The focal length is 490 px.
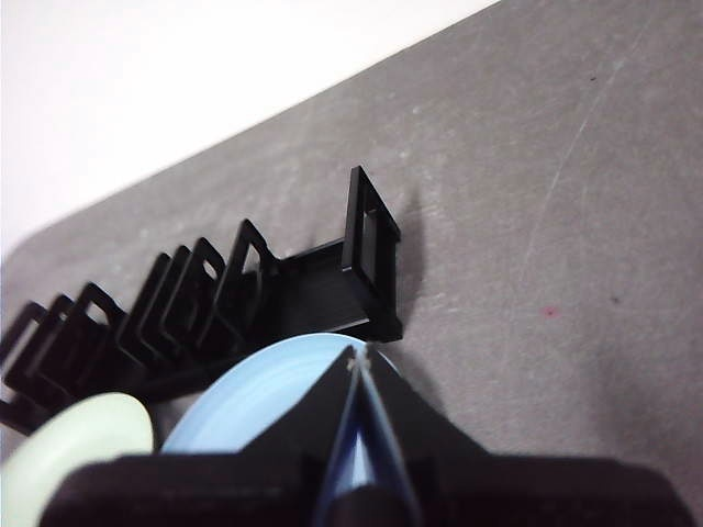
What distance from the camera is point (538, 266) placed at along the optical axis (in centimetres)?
33.9

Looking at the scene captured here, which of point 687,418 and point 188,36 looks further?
point 188,36

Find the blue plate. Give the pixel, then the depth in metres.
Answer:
(269,390), 0.380 metres

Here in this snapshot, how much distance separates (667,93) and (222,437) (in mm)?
436

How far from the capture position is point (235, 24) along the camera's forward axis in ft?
2.36

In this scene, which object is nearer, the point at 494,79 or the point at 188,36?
the point at 494,79

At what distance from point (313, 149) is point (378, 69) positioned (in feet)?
0.58

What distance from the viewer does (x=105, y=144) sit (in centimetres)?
85.6

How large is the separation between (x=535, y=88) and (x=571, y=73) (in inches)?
1.35

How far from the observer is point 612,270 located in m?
0.31

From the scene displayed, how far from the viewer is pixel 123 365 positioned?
48.7 cm

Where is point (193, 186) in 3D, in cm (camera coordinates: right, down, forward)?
(-25.1, -11.5, 74.9)

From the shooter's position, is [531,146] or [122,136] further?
[122,136]

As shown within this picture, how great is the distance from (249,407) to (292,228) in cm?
21.3

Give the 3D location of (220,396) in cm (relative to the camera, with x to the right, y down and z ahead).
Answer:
(-10.6, 10.2, 37.5)

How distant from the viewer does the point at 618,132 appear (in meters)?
0.39

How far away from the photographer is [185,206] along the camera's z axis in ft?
2.32

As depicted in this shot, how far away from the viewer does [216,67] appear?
76.0cm
